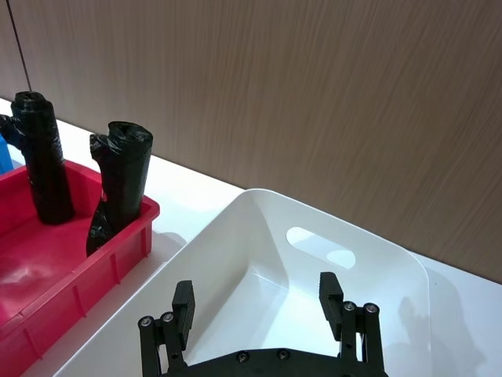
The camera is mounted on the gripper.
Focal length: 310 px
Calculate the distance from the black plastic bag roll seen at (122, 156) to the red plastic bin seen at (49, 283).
Just about 0.170 m.
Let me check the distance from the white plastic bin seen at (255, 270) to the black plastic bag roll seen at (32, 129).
Approximately 0.295 m.
